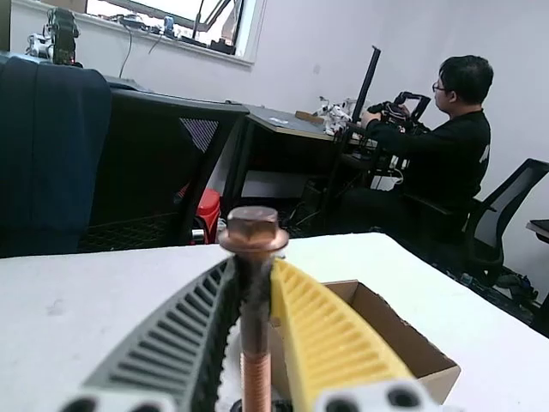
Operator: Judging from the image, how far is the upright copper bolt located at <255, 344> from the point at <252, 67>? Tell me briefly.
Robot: It comes to 218.9 cm.
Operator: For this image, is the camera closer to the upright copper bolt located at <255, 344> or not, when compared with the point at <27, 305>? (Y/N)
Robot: Y.
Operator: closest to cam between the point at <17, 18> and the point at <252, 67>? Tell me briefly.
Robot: Looks like the point at <17, 18>.
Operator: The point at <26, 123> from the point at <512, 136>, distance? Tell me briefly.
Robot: roughly 224.6 cm
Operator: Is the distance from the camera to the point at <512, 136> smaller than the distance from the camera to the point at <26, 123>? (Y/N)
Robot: N.
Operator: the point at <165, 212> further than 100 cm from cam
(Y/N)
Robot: N.
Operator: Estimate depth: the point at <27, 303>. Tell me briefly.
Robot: Depth: 33.6 cm.
